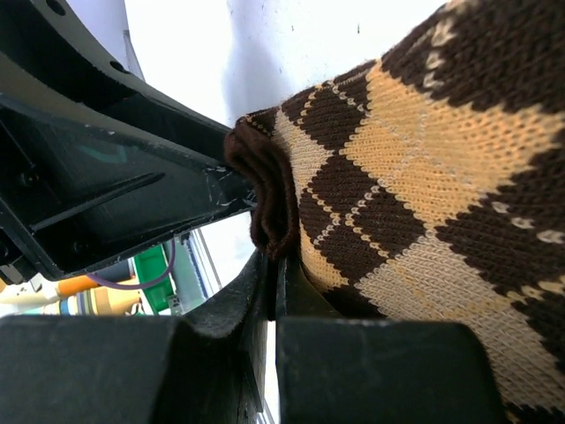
(1) Is the spot at pixel [357, 256] in front of the spot at pixel [425, 157], as seen from the camera?
Solution: No
(2) Tell me the distance from the camera to the spot at pixel [550, 173].
Solution: 4.9 centimeters
(3) Find the depth of the spot at pixel [200, 80].
Solution: 22.4 centimeters
(4) The spot at pixel [423, 223]: less than 5 centimeters from camera?
Solution: No
(5) Estimate, in the real 3D scene, the distance from the spot at pixel [423, 223] to the spot at pixel [330, 336].
Solution: 4.7 centimeters
(6) Which is at less depth: the spot at pixel [476, 215] or the spot at pixel [330, 336]?
Solution: The spot at pixel [330, 336]
